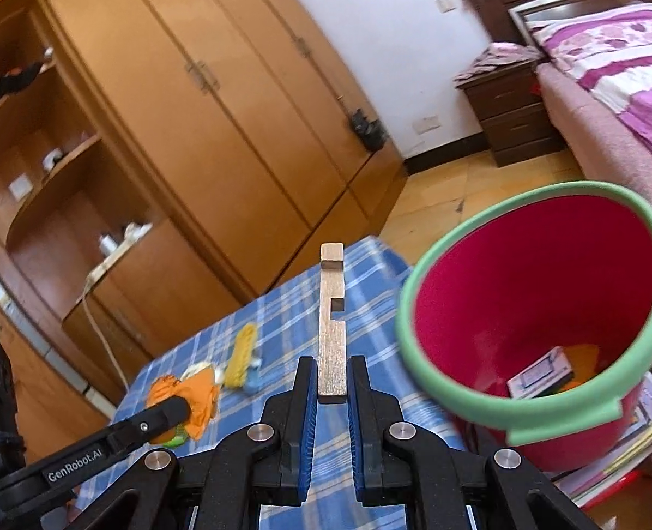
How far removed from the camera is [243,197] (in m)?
1.14

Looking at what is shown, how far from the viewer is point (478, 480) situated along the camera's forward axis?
0.191 ft

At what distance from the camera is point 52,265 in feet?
3.22

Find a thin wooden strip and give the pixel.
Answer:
(331,326)

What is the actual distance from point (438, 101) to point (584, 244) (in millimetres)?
1934

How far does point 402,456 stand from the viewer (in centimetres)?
6.8

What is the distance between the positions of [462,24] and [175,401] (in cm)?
215.2

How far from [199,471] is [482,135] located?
2237mm

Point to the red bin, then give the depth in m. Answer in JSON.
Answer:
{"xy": [532, 320], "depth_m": 0.368}

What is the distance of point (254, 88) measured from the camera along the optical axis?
1.26 m

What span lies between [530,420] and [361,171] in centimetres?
170.7

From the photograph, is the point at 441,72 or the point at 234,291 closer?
the point at 234,291

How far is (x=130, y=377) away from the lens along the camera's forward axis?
95.0 centimetres

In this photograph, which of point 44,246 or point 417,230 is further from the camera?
point 417,230

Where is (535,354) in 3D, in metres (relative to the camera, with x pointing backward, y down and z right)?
(-0.381, 0.118, 0.283)

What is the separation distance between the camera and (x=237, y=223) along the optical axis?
1.10 metres

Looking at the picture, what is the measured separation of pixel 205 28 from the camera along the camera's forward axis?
1095mm

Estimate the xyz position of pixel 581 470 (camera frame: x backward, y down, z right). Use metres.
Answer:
(-0.248, 0.234, 0.295)

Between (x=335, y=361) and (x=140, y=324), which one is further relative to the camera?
(x=140, y=324)
